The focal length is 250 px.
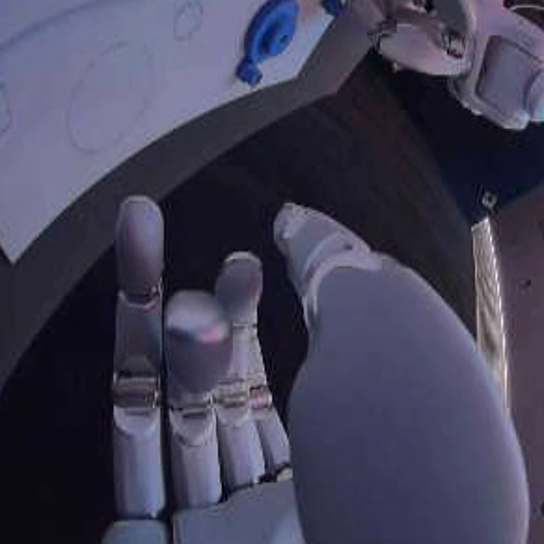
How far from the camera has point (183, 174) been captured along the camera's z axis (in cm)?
32.2

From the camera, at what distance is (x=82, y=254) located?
0.223 metres

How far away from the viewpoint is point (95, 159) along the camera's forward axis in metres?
0.156

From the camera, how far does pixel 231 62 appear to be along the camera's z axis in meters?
0.215

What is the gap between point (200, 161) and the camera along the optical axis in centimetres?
34.0

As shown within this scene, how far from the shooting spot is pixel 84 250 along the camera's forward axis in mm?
224
